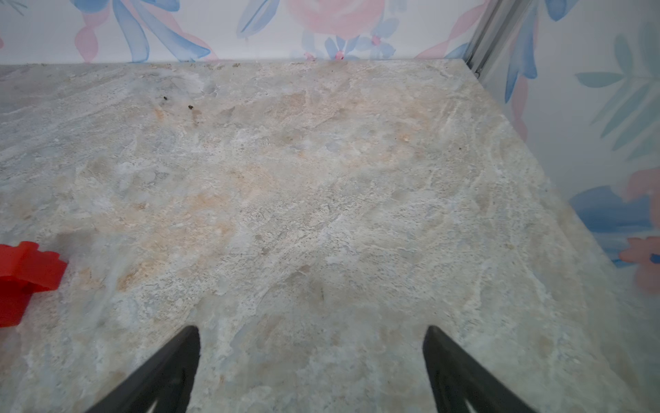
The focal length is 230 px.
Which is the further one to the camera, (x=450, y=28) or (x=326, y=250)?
(x=450, y=28)

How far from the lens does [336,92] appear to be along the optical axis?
299 mm

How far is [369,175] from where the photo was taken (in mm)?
234

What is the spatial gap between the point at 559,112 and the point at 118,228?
0.467m

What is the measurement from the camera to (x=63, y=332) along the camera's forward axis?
0.507 ft

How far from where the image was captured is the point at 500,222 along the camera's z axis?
0.212m

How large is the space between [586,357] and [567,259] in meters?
0.071

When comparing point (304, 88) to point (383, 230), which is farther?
point (304, 88)

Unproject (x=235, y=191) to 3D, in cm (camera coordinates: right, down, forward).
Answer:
(-7.5, -1.4, 21.8)

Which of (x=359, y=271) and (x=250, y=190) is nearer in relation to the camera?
(x=359, y=271)

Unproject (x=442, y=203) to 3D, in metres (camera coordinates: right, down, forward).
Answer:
(0.121, -0.003, 0.220)

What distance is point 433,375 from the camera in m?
0.088

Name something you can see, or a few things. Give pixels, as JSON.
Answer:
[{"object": "red lego", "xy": [29, 272]}]

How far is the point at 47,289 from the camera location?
16.7 cm

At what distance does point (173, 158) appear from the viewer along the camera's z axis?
0.777 ft

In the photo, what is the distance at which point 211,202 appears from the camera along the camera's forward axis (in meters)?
0.211

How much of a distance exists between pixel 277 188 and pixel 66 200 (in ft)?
0.616

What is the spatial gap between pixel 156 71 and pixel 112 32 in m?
0.092
